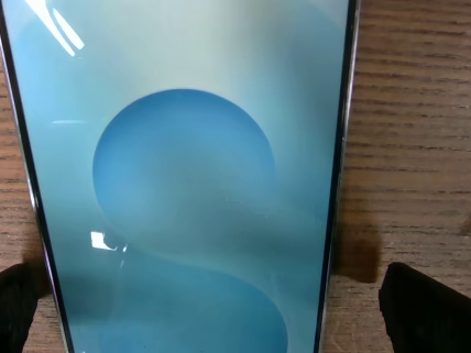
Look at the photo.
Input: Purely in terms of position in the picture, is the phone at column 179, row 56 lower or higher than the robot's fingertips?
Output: Higher.
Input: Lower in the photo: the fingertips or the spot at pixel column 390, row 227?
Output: The fingertips.
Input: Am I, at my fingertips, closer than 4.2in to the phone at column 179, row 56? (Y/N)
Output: Y.
